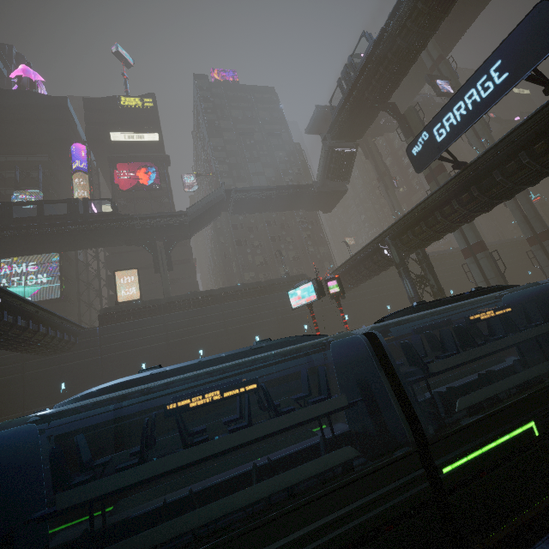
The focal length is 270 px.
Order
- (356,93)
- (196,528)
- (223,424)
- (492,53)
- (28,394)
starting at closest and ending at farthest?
(196,528), (223,424), (492,53), (28,394), (356,93)

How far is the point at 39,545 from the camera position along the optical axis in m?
5.68

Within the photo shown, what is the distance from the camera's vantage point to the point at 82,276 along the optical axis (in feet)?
145

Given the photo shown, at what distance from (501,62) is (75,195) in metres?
63.4

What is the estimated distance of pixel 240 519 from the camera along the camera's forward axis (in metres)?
6.51

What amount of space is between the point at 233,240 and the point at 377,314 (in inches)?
955

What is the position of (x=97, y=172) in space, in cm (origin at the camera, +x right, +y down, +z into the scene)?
(-3138, -1801, 4862)

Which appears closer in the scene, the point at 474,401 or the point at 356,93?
the point at 474,401

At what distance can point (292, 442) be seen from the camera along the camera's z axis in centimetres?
770

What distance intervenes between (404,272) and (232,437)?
20958 mm

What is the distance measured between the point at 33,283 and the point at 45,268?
91.3 inches

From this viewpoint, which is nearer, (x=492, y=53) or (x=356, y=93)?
(x=492, y=53)

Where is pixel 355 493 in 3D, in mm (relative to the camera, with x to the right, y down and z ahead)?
(1609, 4351, 5449)

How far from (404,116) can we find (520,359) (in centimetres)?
3081

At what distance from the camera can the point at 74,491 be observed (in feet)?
14.9

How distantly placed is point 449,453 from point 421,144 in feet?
52.9

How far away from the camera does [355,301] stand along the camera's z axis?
35.4m

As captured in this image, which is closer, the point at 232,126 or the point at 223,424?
the point at 223,424

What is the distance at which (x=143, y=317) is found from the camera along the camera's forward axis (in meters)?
28.5

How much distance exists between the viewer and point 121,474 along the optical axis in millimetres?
4781

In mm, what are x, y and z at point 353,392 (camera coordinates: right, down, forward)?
(2282, 3392, 7895)

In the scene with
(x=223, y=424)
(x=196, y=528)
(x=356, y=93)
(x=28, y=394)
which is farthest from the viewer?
(x=356, y=93)

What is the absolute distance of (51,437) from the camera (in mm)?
11008
